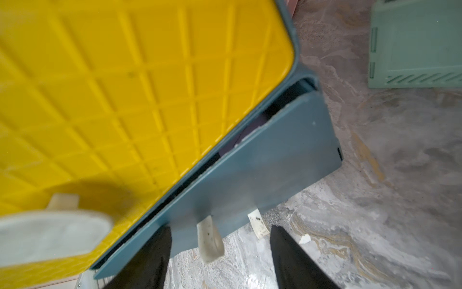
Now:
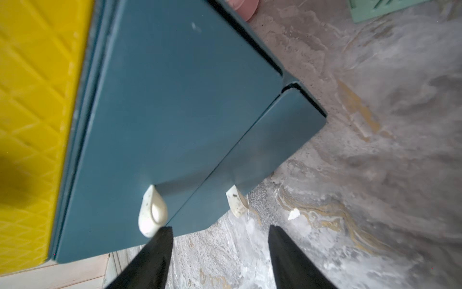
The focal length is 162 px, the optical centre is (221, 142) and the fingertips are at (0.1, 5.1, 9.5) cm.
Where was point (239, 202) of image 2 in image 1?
[262, 225]
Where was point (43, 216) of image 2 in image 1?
[118, 233]
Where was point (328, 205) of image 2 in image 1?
[337, 235]
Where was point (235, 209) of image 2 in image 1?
[258, 231]
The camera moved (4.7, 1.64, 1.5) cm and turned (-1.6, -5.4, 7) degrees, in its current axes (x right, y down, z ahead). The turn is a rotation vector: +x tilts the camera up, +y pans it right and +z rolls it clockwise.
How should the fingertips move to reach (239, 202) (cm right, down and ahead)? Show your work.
In image 1: (262, 225)
Lens distortion: small
With the camera's turn undone = (262, 225) rotated by (1.6, 5.4, -7) degrees = (288, 215)
Shift in x = 288 - 239 = 49 px
Pixels from centre = 288 - 221 = 67 px
Depth = (focal length × move right - pixels from centre × move ahead) / shift = (162 × 4.7 - 67 × 1.5) / 49 = (761.4 - 100.5) / 49 = 660.9 / 49 = 13.5 cm
Right of the camera ≈ 1.5 cm
Down from the camera ≈ 4.6 cm
From the fingertips = (right, down, depth) - fingertips = (1.5, 4.6, 13.5) - (0.1, 5.1, 9.5) = (1.4, -0.5, 4.0) cm
Between the fingers? no
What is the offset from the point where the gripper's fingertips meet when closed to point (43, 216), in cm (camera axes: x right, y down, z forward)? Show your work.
In image 1: (118, 233)
Lens distortion: small
With the camera's turn undone = (118, 233) rotated by (1.6, 5.4, -7) degrees = (150, 233)
Shift in x = 150 - 43 = 107 px
Pixels from centre = 150 - 221 = -71 px
Depth = (focal length × move right - pixels from centre × move ahead) / shift = (162 × 4.7 - (-71) × 1.5) / 107 = (761.4 - (-106.5)) / 107 = 867.9 / 107 = 8.1 cm
Right of the camera ≈ -8.9 cm
Down from the camera ≈ 3.5 cm
From the fingertips = (right, down, depth) - fingertips = (-8.9, 3.5, 8.1) - (0.1, 5.1, 9.5) = (-9.0, -1.6, -1.4) cm
Between the fingers? no
